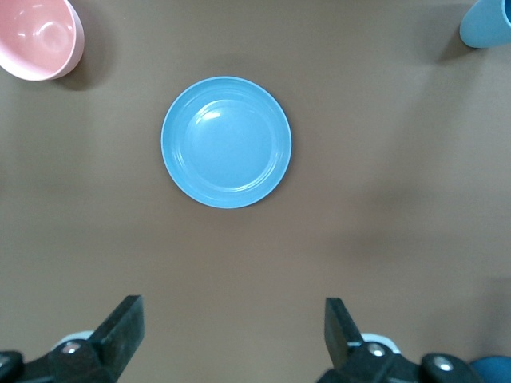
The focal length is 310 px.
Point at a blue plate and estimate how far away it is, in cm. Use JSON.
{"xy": [226, 132], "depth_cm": 48.3}
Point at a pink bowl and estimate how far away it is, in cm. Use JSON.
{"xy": [41, 31], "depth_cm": 46.3}
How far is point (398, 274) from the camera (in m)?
0.517
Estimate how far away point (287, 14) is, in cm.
45.0
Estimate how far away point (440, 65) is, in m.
0.450
